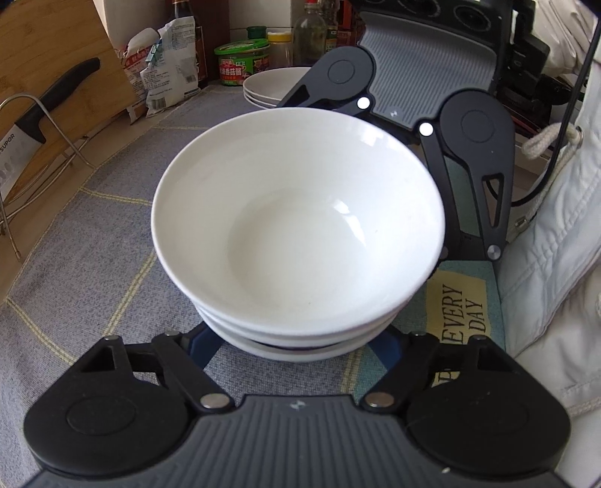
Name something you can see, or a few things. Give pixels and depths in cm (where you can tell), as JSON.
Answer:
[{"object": "grey checked cloth mat", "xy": [94, 240], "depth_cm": 20.2}, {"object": "bamboo cutting board", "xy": [56, 67]}]

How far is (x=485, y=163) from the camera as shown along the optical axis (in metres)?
0.106

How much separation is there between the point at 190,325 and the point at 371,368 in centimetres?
11.0

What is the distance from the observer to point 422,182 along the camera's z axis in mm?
100

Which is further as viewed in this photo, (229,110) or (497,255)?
(229,110)

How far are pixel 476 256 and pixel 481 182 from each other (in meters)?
0.036

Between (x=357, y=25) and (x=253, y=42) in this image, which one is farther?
(x=357, y=25)

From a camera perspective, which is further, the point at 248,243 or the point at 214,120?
the point at 214,120

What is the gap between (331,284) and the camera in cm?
12.3

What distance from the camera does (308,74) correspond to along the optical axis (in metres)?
0.150

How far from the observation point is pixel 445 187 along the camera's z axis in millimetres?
118

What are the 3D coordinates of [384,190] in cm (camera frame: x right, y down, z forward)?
(3.9, -2.7, 12.0)

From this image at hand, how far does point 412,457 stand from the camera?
0.136 ft

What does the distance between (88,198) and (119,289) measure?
0.146 metres

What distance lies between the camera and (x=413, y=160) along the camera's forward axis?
0.342 feet

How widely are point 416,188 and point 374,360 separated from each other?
0.322 ft

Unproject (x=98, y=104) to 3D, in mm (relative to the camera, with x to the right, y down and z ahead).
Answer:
(-251, -186, 251)

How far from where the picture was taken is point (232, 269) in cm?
12.3
